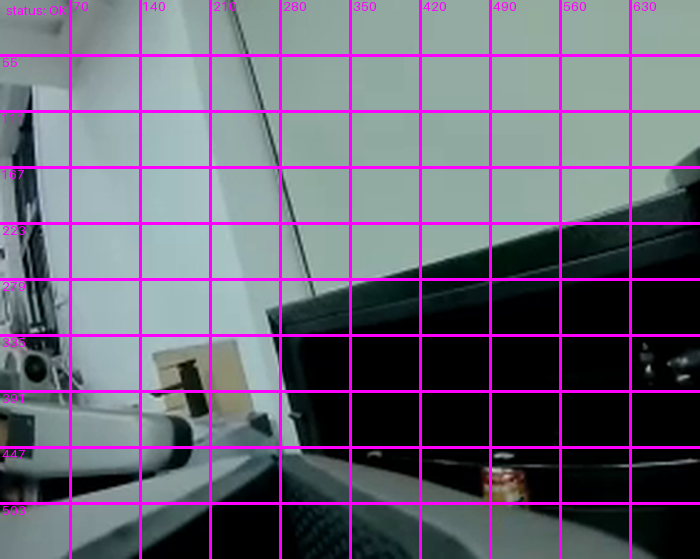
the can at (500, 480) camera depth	44.5 centimetres
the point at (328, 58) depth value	90.7 centimetres
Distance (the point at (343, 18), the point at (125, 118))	92.6 centimetres
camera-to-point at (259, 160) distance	104.1 centimetres
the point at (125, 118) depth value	120.7 centimetres
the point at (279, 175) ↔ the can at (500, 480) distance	94.5 centimetres
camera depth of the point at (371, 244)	92.9 centimetres
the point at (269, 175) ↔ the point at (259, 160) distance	5.3 centimetres
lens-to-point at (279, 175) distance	108.3 centimetres
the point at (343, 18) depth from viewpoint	85.5 centimetres
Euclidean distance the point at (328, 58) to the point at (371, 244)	51.1 centimetres
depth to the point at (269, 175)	105.8 centimetres
